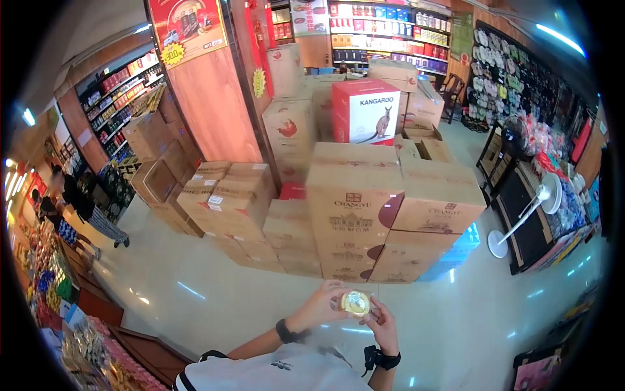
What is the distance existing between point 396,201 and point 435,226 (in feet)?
0.938

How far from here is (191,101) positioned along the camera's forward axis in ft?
2.885

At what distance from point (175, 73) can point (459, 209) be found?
148.4 centimetres

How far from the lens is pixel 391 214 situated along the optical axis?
2.434 ft

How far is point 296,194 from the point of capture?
4.468 feet

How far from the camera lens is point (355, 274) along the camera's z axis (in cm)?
129.8

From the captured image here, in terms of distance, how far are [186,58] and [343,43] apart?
3789mm

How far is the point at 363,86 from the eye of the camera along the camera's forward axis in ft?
2.545

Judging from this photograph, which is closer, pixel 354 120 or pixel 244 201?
pixel 354 120

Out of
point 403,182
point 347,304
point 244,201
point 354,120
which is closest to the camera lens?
point 347,304

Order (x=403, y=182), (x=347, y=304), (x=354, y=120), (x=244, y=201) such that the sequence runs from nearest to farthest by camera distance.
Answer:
(x=347, y=304) → (x=403, y=182) → (x=354, y=120) → (x=244, y=201)

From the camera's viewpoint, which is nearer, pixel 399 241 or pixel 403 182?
pixel 403 182

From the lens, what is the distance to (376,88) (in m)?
0.767

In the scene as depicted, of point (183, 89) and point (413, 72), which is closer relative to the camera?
point (183, 89)

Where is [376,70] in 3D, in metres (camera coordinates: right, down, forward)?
(0.393, -0.720, 0.982)

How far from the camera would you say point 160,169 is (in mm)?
1430

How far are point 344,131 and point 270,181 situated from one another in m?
0.535

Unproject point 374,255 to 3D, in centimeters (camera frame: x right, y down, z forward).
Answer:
(36.0, 36.1, 104.3)

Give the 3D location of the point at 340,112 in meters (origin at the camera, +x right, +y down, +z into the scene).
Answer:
(0.133, -0.349, 0.831)

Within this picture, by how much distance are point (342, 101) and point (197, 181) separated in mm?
914

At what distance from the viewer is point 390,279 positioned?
130.5cm

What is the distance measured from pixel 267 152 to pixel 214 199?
1.313ft

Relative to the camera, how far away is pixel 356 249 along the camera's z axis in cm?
101.1
